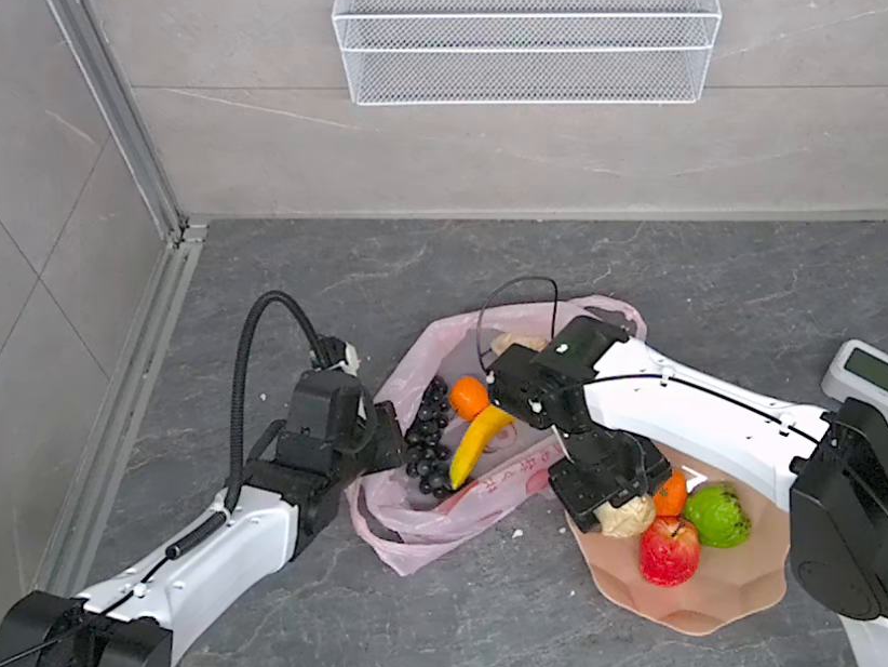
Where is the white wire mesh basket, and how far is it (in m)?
(404, 39), 0.901 m
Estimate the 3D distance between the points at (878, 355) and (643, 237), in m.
0.374
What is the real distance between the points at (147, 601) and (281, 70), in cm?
76.8
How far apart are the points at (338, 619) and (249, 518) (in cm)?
32.2
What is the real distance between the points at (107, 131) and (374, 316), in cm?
44.9
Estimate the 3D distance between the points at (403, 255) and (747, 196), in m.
0.545
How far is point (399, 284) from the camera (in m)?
1.157
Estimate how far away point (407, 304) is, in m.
1.131
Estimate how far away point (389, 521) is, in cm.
83.1
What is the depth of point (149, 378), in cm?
106.7
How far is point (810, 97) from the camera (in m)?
1.103
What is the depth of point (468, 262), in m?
1.192
